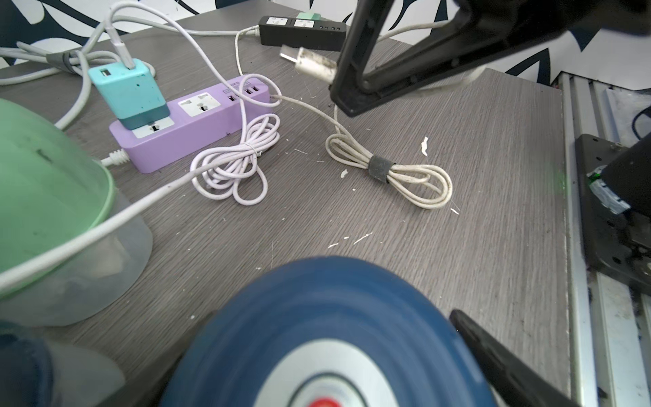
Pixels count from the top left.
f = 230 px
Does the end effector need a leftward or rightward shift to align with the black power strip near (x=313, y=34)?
The black power strip near (x=313, y=34)? left.
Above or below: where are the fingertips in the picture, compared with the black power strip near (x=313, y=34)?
In the picture, the fingertips are below the black power strip near (x=313, y=34).
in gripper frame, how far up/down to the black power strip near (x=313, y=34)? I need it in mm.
Move 145 millimeters up.
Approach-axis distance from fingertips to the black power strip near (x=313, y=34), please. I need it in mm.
422 millimeters forward.
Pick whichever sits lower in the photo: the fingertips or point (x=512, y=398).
In the photo, point (x=512, y=398) appears lower than the fingertips.
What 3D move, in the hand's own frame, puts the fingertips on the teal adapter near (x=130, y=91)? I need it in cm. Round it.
The gripper should go 18 centimeters to the left, 7 centimeters up and 15 centimeters forward.
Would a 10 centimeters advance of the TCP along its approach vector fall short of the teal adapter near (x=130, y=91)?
yes
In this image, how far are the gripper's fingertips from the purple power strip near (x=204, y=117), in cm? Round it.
It's 23 centimeters.
